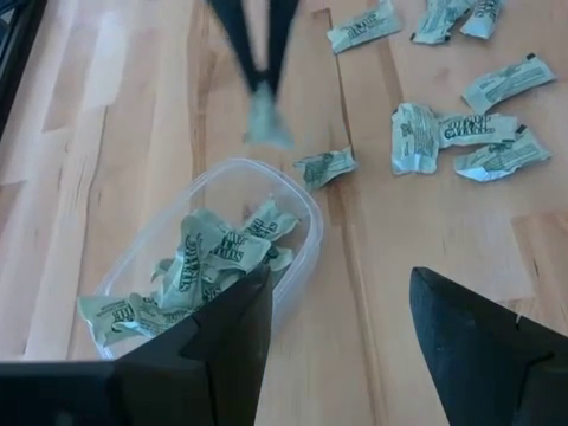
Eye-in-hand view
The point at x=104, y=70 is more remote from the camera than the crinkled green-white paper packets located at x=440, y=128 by six inches.
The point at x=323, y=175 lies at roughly eleven inches from the camera.
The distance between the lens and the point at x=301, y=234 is ten inches.
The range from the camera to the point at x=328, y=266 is ten inches.
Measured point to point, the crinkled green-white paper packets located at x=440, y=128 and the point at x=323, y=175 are three inches apart.
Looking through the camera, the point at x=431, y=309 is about three inches away.
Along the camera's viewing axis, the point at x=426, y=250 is nine inches out.
